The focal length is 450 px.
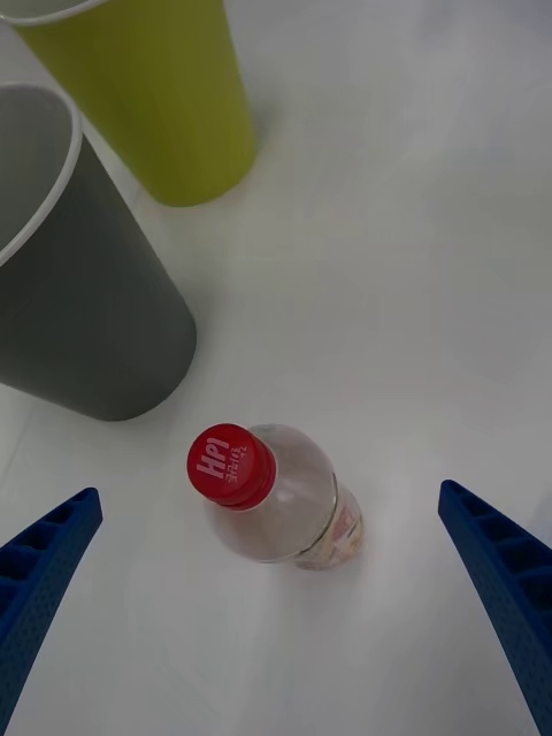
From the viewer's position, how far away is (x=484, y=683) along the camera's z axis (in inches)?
11.15

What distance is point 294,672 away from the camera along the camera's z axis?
317mm

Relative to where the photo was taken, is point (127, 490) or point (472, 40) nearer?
point (127, 490)

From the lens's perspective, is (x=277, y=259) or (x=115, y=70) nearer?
(x=115, y=70)

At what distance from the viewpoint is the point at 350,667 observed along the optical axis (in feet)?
1.011

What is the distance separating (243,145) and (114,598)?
0.475 metres

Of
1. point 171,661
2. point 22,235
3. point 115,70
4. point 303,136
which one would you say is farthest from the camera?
point 303,136

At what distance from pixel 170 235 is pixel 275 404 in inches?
10.29

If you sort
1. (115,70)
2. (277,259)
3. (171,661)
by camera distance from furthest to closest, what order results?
(277,259) → (115,70) → (171,661)

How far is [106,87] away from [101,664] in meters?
0.490

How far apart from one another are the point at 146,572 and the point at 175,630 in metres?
0.052

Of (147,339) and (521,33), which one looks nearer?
(147,339)

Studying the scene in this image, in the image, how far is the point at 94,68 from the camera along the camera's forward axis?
1.257 ft

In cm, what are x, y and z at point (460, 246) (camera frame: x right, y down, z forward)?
(17.1, -11.3, 41.2)

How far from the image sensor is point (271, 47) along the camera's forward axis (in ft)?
2.055

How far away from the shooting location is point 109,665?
0.357 meters

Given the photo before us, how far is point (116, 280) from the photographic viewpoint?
0.313 meters

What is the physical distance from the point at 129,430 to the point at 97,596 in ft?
0.478

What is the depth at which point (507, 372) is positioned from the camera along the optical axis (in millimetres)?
355

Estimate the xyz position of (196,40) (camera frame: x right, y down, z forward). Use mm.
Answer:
(-69, -290, 394)

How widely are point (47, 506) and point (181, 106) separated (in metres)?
0.404

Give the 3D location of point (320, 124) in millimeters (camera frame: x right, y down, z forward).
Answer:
(55, -292, 534)

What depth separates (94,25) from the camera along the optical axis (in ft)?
1.152
